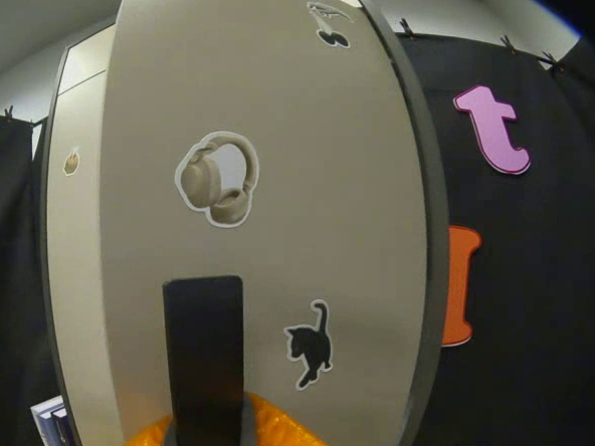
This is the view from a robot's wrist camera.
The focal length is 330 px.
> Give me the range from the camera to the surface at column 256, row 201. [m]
0.151m
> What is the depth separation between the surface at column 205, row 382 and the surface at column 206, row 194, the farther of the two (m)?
0.036m
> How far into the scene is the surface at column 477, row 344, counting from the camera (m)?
0.535m
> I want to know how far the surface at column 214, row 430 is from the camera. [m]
0.100m
